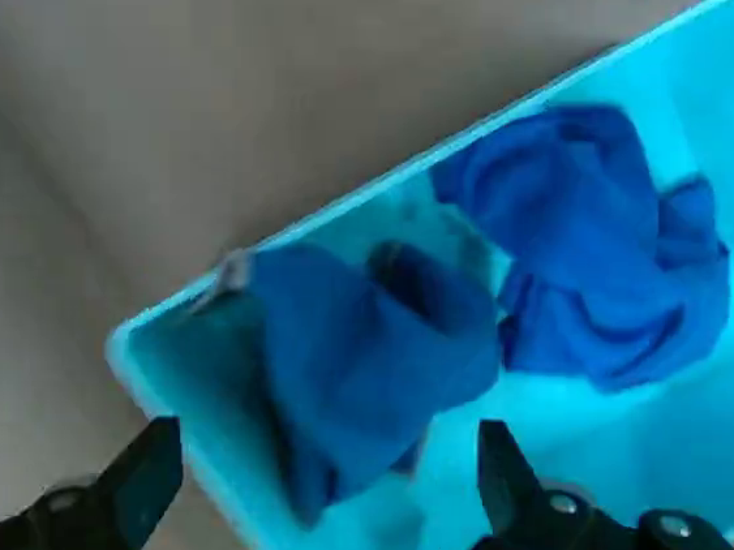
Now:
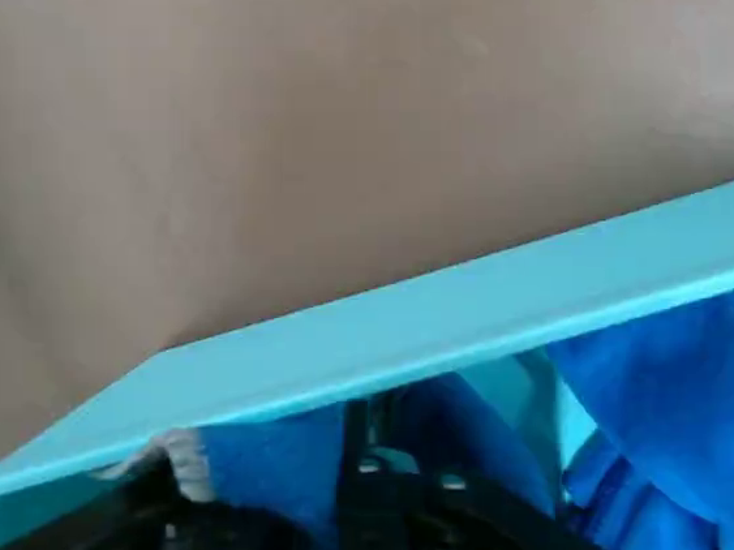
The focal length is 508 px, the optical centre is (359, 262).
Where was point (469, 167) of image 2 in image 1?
[385, 102]
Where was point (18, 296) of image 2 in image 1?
[94, 254]
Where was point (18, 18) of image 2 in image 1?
[60, 59]
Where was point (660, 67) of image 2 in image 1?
[496, 11]
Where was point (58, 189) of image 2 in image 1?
[108, 172]
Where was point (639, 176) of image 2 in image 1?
[499, 87]
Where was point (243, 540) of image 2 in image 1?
on the gripper
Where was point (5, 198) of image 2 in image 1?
[72, 186]
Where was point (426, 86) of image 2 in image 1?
[345, 53]
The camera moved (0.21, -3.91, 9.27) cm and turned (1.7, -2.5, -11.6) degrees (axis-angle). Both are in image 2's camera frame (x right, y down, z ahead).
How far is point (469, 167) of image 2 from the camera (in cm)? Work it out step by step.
Same point in image 1: (385, 102)
Lens distortion: small
Corrected for the turn = (385, 102) rotated by (-1.7, 2.5, 11.6) degrees = (437, 128)
Shift in y = 128 - 167 = -39 px
Pixels from centre = 128 - 262 = -134 px
Depth = (focal length × move down - pixels from centre × move ahead) / shift = (508 × (-3.91) - (-134) × 9.27) / (-39) = (-1986.28 - (-1242.18)) / (-39) = -744.1 / (-39) = 19.1 cm
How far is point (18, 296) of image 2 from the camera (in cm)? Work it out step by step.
Same point in image 1: (94, 254)
Lens distortion: small
Corrected for the turn = (94, 254) rotated by (-1.7, 2.5, 11.6) degrees = (127, 219)
Shift in x = 127 - 18 = 109 px
Pixels from centre = 127 - 359 = -232 px
Depth = (focal length × move right - pixels from centre × move ahead) / shift = (508 × 0.21 - (-232) × 9.27) / 109 = (106.68 - (-2150.64)) / 109 = 2257.32 / 109 = 20.7 cm
